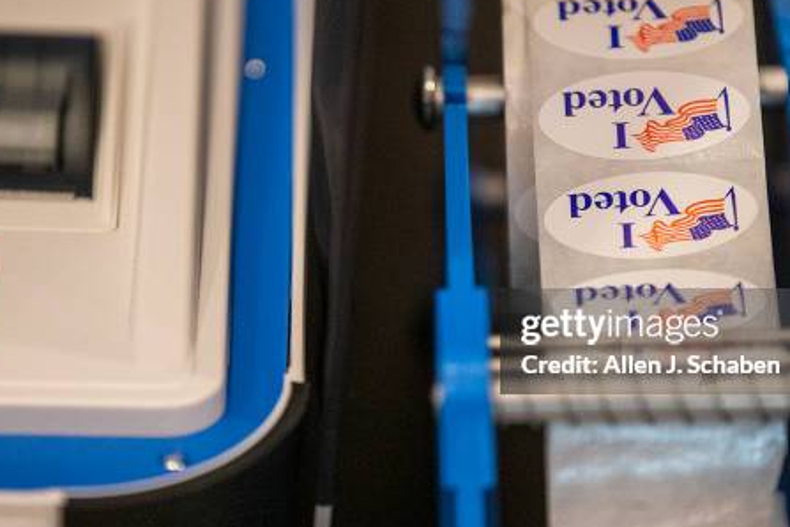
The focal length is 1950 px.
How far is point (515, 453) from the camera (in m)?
0.560
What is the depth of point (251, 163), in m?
0.490
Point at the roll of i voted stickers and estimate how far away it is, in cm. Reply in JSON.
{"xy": [633, 115], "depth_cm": 47.1}
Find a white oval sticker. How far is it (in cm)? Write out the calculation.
Pixel: (644, 115)
Edge pixels: (539, 119), (748, 110)
Apparent size = √((748 - 539)² + (119 - 110)²) = 209 px
True size ≈ 5.0 cm
Distance = focal length × true size / apparent size = 1950 × 5.0 / 209 = 46.7 cm
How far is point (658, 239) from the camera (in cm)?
45.9
